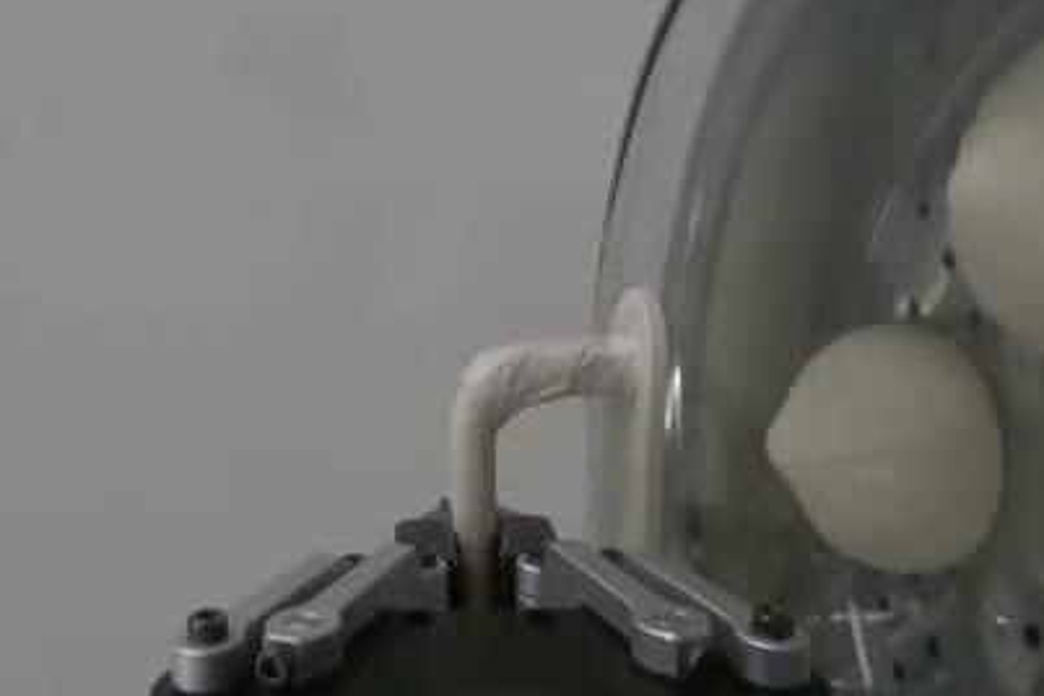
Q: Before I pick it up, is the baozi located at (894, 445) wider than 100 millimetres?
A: Nope.
